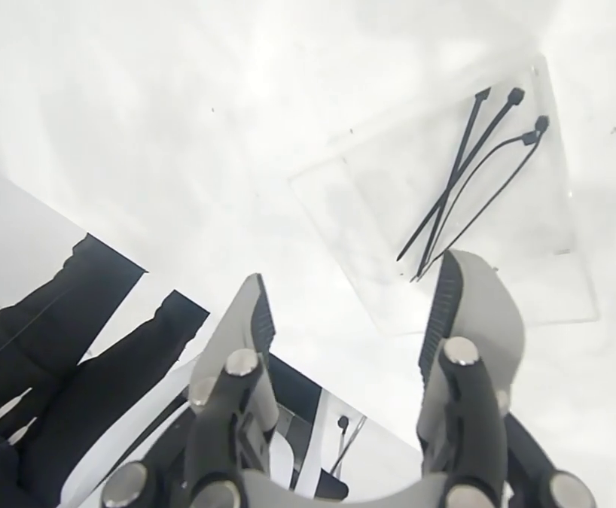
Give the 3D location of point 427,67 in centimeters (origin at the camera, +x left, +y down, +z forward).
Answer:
(-4.5, -6.9, 12.5)

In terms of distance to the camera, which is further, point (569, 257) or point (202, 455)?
point (569, 257)

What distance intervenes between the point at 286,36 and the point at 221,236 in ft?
0.434

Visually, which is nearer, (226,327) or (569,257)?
(226,327)

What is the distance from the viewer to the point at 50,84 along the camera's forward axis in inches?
9.07

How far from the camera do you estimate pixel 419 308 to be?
19.1cm

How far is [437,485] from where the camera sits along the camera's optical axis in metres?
0.056

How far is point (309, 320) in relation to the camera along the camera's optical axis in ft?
0.812

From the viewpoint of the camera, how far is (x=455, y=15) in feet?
0.371

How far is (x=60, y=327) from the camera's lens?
691mm

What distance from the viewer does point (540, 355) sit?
0.556 ft

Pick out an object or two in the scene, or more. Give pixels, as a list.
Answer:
- zip ties (460, 171)
- clear plastic sheet (556, 278)

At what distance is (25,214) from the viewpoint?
1.983 metres

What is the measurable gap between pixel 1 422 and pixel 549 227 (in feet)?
2.754

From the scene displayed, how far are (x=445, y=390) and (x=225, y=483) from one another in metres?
0.050

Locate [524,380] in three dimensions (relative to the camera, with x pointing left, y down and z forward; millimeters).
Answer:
(-132, 77, 184)

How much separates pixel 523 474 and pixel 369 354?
17.8cm
